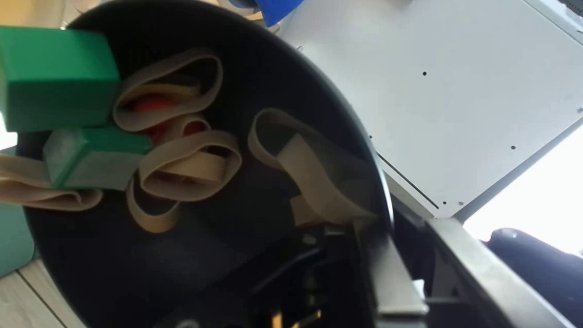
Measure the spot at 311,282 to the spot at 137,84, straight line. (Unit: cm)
10.8 cm

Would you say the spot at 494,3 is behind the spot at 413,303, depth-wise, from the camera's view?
yes

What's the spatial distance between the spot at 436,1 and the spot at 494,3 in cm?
6.6 cm

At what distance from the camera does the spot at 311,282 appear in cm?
10.9 cm

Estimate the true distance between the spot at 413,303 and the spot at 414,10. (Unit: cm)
47.7 cm

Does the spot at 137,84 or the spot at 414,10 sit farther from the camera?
the spot at 414,10

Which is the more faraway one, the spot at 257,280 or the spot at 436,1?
the spot at 436,1

